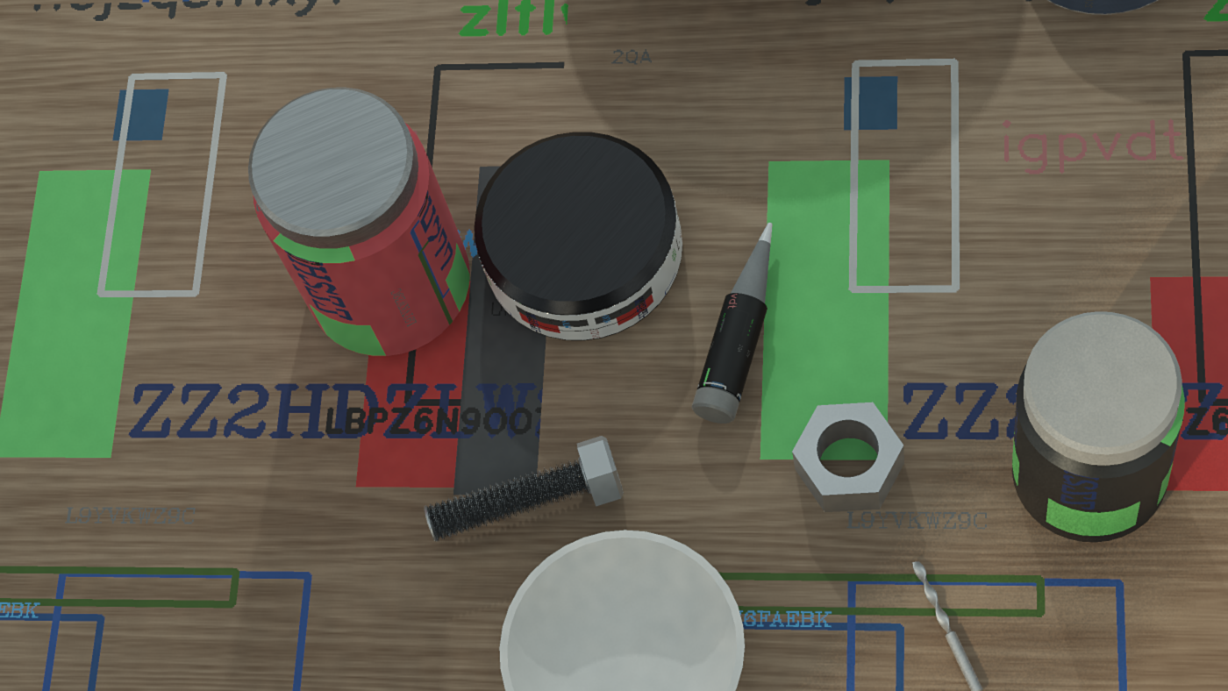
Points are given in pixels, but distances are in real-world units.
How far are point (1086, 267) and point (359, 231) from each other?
30.5 centimetres

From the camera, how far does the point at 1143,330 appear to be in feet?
2.993

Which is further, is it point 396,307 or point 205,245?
point 205,245

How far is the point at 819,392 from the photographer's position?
1024 mm

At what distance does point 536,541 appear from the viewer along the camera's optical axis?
1.013 metres

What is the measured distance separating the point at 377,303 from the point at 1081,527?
293 mm

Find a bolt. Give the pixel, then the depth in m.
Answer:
(531, 492), 1.002 m

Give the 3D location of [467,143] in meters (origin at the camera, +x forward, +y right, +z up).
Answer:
(1.092, -0.065, 0.089)

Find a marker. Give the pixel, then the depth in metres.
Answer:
(735, 339), 1.018 metres

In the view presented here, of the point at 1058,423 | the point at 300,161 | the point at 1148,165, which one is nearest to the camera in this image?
the point at 1058,423

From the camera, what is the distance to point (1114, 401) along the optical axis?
2.961 feet

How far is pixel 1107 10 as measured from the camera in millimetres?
1070

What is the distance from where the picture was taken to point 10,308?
1087mm

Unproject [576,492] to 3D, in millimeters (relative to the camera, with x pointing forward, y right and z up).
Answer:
(1008, -15, -60)

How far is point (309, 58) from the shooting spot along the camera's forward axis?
111.9 cm

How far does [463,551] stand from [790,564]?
0.134 meters

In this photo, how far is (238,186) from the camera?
3.600 feet

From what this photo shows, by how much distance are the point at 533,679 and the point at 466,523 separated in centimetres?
7.2
